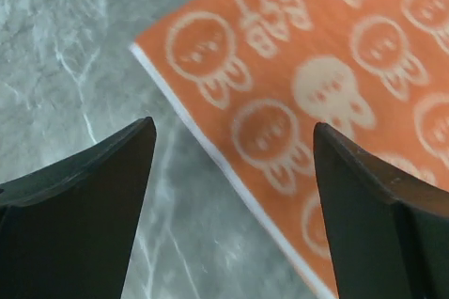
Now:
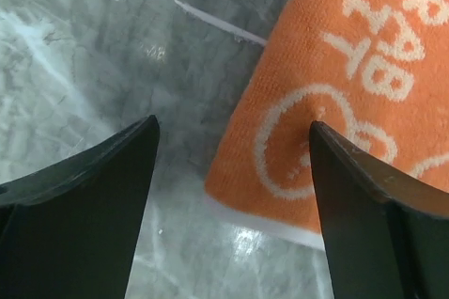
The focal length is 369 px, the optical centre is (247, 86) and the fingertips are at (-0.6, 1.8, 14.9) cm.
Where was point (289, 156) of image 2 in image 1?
[188, 46]
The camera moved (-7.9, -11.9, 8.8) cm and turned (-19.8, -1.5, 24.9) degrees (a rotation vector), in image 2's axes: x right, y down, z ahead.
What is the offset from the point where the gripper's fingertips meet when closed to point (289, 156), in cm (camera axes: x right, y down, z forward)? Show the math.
Same point in image 1: (188, 46)
Lens distortion: small
Corrected for the turn = (188, 46) rotated by (19.8, 1.5, -24.9) degrees = (152, -58)
Disparity in y = -58 − 156 = -214 px
Pixels from centre = -58 − 86 = -144 px
Depth = (focal length × move down − pixels from centre × move ahead) / disparity = (369 × (-11.9) − (-144) × 8.8) / (-214) = (-4391.1 − (-1267.2)) / (-214) = -3123.9 / (-214) = 14.6 cm
Right of the camera = (x − centre x) × depth / focal length = (289 − 247) × 14.6 / 369 = 1.7 cm
Down from the camera = (y − centre y) × depth / focal length = (156 − 86) × 14.6 / 369 = 2.8 cm
From the fingertips = (right, down, depth) − fingertips = (1.7, 2.8, 14.6) − (-0.6, 1.8, 14.9) = (2.3, 1.0, -0.3) cm
Is that point where the fingertips would close? maybe
